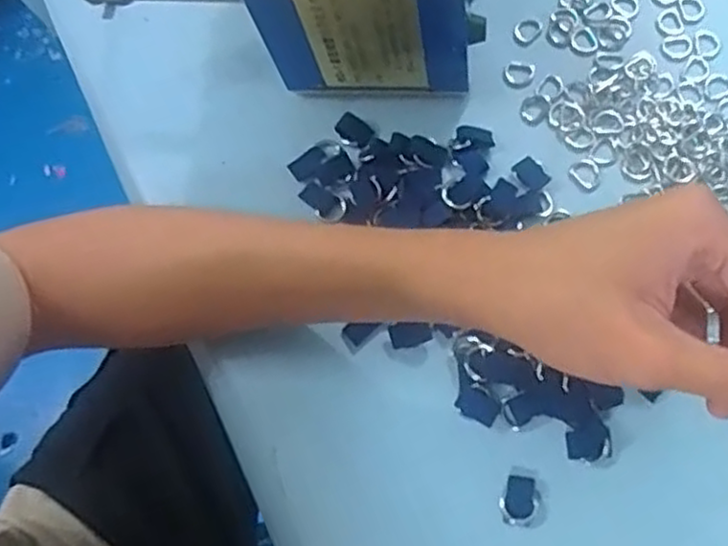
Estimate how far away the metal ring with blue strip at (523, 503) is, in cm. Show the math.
Edges: (520, 474), (520, 526)
Physical span ≈ 2.5 cm
Apparent span = 526 - 474 = 52 px
Focal length ≈ 710 px
Distance = focal length * physical span / apparent span = 710 * 2.5 / 52 = 34.1 cm
